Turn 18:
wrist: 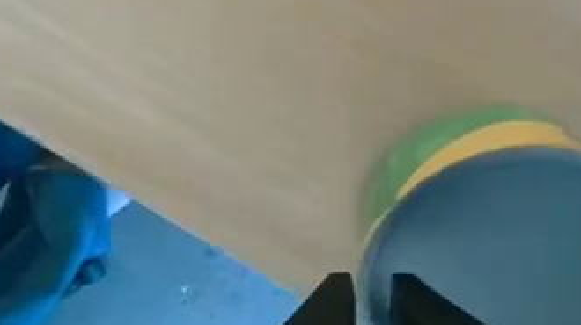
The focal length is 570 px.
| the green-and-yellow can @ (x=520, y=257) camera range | 13.2 centimeters |
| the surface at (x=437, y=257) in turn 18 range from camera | 13.3 centimeters |
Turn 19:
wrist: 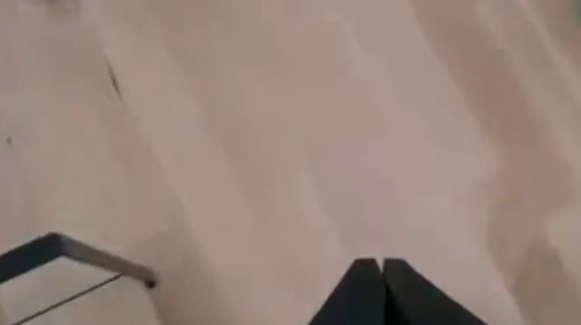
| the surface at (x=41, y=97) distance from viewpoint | 44.5 centimeters |
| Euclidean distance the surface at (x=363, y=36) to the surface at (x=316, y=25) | 3.9 centimeters |
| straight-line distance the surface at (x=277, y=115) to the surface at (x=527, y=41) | 21.4 centimeters |
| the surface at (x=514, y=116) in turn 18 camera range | 13.0 centimeters |
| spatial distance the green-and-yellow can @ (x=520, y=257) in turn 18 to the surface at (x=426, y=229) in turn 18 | 2.4 centimeters |
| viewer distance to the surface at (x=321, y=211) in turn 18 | 14.5 centimeters |
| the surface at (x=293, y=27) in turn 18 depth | 12.9 centimeters |
